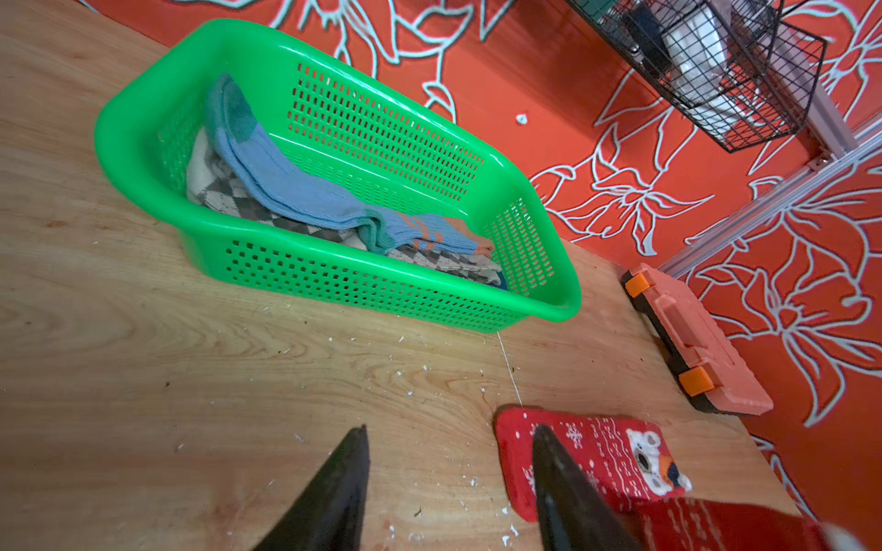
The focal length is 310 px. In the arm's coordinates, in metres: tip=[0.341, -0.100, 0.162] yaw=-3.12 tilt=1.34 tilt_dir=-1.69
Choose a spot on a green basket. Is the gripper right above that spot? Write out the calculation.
Green basket: pixel (353, 132)
Where the gripper would land: (321, 529)
Gap right in the image: about -0.077 m (measured in the arm's xy plane; from this camera angle, the point appears right of the landing spot)
Gap up in the image: about 0.342 m
Image right, in the arm's axes = (cos(yaw), sin(yaw)) = (cos(-3.12), sin(-3.12)) = (-1.000, -0.022)
Image up, in the arm's axes = (-sin(yaw), cos(yaw)) = (0.022, -1.000)
Move = gap right * image right + gap up * image up = -0.077 * (-1.000, -0.022) + 0.342 * (0.022, -1.000) = (0.085, -0.340) m
Target = tip + move = (0.341, -0.100) + (0.085, -0.340) = (0.426, -0.440) m
Length of the move = sqrt(0.085^2 + (-0.340)^2) = 0.350 m
Lined up (within 0.02 m)? 0.350 >= 0.02, so no
